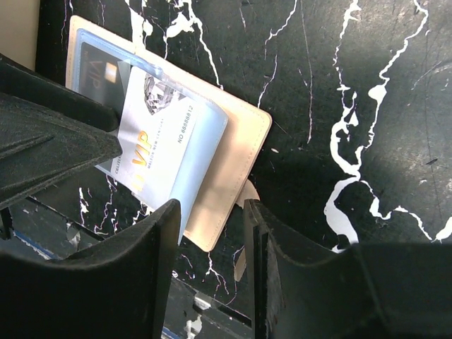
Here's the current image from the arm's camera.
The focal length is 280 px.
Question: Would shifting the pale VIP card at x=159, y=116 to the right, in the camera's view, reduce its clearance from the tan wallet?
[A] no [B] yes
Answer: [B] yes

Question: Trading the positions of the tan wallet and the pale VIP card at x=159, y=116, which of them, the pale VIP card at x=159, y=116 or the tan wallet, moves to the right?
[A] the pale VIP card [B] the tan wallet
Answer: [A] the pale VIP card

